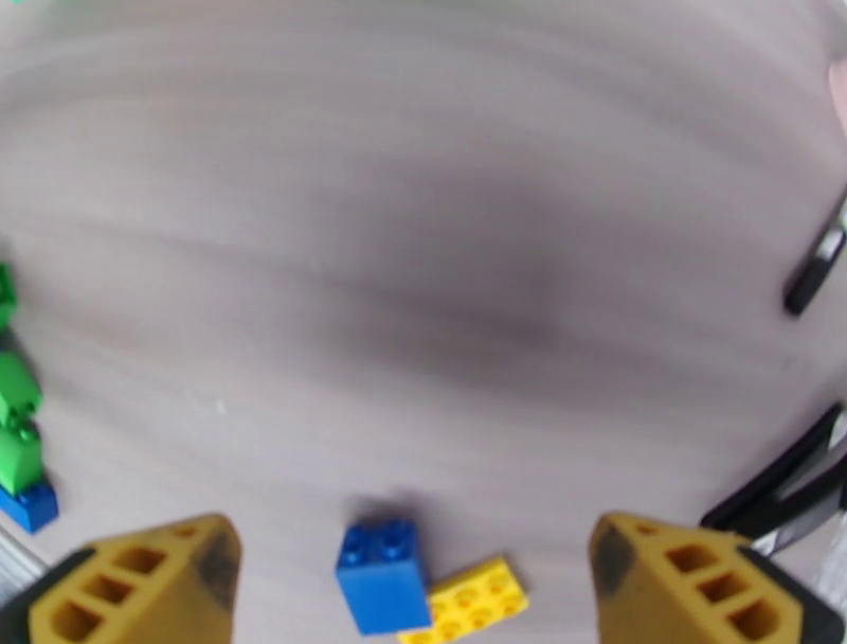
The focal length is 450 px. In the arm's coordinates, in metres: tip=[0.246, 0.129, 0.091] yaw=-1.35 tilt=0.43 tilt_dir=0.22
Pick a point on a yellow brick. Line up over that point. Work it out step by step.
Yellow brick: at (465, 605)
Going straight down, the gripper lands at: (426, 439)
Offset right in the picture ≈ 0.018 m
Offset up in the picture ≈ -0.081 m
Picture right, in the arm's axes = (cos(yaw), sin(yaw)) = (cos(-1.35), sin(-1.35)) = (0.219, -0.976)
Picture up, in the arm's axes = (-sin(yaw), cos(yaw)) = (0.976, 0.219)
Move = offset right × picture right + offset up × picture up = 0.018 × (0.219, -0.976) + (-0.081) × (0.976, 0.219) = (-0.075, -0.035) m
Goal = tip + move = (0.246, 0.129) + (-0.075, -0.035) = (0.171, 0.094) m
Length of the move = √((-0.075)² + (-0.035)²) = 0.083 m
Lined up before moving (within 0.02 m)? 0.083 ≥ 0.02, so no
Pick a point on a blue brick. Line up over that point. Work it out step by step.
Blue brick: at (381, 577)
Going straight down, the gripper lands at: (426, 439)
Offset right in the picture ≈ -0.017 m
Offset up in the picture ≈ -0.046 m
Picture right, in the arm's axes = (cos(yaw), sin(yaw)) = (cos(-1.35), sin(-1.35)) = (0.219, -0.976)
Picture up, in the arm's axes = (-sin(yaw), cos(yaw)) = (0.976, 0.219)
Move = offset right × picture right + offset up × picture up = -0.017 × (0.219, -0.976) + (-0.046) × (0.976, 0.219) = (-0.049, 0.007) m
Goal = tip + move = (0.246, 0.129) + (-0.049, 0.007) = (0.197, 0.136) m
Length of the move = √((-0.049)² + 0.007²) = 0.049 m
Lined up before moving (within 0.02 m)? 0.049 ≥ 0.02, so no
